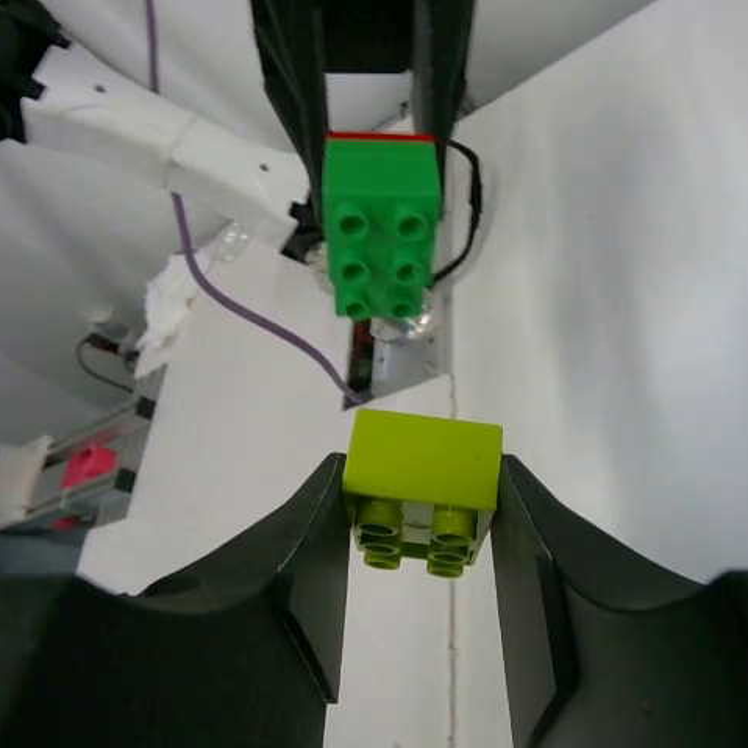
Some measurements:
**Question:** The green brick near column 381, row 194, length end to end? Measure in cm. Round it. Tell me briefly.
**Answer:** Along its longest axis, the green brick near column 381, row 194 measures 5 cm.

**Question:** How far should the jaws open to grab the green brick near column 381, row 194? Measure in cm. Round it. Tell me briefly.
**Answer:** The breadth of the green brick near column 381, row 194 is about 3 cm.

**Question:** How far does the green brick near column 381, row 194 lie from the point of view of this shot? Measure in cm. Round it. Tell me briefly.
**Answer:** The green brick near column 381, row 194 has a depth from the camera of 16 cm.

